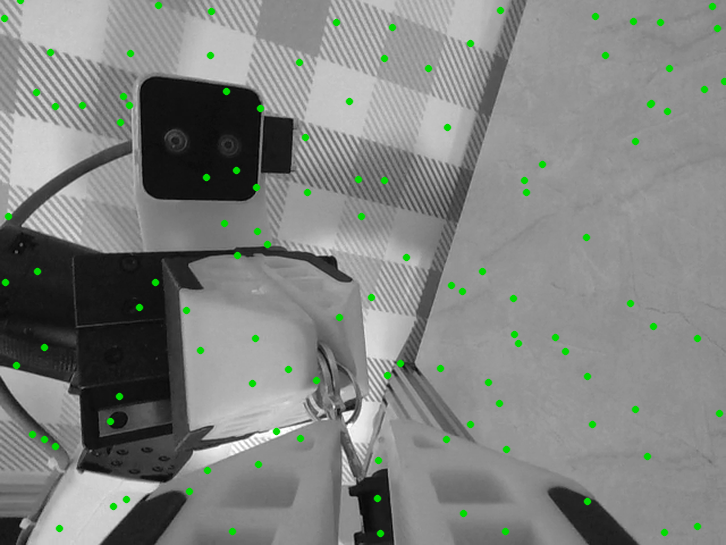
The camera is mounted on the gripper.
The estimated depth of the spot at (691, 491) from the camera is 12in.
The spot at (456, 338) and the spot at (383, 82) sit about 15in from each other.
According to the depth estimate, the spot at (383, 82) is 26in from the camera.
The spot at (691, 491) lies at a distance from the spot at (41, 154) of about 30in.
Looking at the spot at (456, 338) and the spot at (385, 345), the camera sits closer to the spot at (456, 338).
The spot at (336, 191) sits 27in from the camera.
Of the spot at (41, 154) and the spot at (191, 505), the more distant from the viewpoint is the spot at (41, 154).
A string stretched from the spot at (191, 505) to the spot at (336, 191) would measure 25in.
